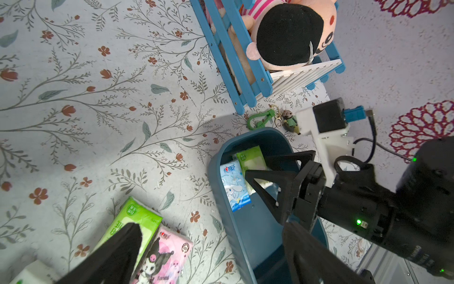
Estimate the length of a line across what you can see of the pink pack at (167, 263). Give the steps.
Actual size ≈ 5.0 cm
Endpoints: (146, 253), (181, 270)
Size in pixels = √((181 - 146)² + (270 - 253)²) = 39 px
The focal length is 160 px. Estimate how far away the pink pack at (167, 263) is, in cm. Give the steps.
Depth = focal length × actual size / size in pixels = 160 × 5.0 / 39 = 20.5 cm
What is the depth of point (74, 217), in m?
0.201
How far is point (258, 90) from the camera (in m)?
0.293
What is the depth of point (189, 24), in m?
0.359
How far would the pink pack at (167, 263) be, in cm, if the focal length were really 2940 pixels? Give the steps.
Depth = focal length × actual size / size in pixels = 2940 × 5.0 / 39 = 376.9 cm
